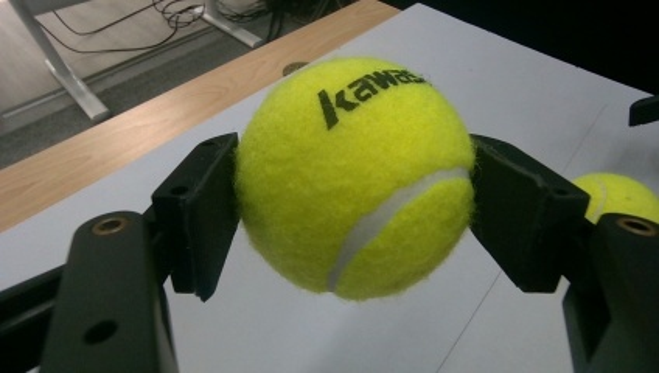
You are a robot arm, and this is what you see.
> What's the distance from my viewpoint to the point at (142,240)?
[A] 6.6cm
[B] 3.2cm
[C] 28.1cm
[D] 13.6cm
A
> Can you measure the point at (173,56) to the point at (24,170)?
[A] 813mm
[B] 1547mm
B
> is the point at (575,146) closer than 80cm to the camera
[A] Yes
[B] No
A
